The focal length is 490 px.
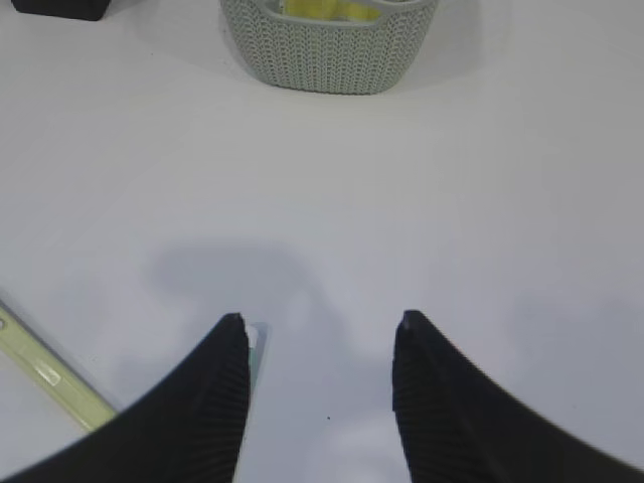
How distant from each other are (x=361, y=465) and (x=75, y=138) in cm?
28.7

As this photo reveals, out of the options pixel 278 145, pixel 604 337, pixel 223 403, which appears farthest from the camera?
pixel 278 145

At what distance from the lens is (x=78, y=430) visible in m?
0.264

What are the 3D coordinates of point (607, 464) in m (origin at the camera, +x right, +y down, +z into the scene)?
(0.036, 0.030, 0.062)

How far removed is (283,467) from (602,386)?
0.182 m

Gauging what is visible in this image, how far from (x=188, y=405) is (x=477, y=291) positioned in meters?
0.255

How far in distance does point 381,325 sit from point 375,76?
0.178 metres

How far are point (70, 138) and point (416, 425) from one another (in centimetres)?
33.8

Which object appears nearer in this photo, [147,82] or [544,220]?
[544,220]

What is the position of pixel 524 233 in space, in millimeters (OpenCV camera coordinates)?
(131, 7, 324)

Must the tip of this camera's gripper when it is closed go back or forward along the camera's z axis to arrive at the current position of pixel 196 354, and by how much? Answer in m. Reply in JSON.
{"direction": "back", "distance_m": 0.026}

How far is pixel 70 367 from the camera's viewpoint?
0.279 metres

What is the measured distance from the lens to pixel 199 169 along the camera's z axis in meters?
0.344

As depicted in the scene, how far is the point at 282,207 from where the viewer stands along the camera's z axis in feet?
1.085

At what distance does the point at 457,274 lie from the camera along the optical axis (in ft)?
1.018

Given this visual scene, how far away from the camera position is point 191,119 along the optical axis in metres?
0.365

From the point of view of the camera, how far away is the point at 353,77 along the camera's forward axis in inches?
14.00

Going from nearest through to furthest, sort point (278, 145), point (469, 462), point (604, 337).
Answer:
1. point (469, 462)
2. point (604, 337)
3. point (278, 145)

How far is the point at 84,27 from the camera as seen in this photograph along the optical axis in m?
0.408

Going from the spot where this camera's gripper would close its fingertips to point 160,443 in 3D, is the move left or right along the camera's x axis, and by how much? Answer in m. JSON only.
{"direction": "left", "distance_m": 0.021}

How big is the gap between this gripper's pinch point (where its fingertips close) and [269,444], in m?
0.172

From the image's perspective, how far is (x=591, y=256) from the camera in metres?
0.318

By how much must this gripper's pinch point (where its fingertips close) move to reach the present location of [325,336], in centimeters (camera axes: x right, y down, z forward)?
(0.2, 4.1, 16.9)

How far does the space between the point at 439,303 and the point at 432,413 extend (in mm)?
219

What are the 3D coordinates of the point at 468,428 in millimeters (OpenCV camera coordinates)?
(21, 30, 72)

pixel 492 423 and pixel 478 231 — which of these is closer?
pixel 492 423

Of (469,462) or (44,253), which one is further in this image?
(44,253)
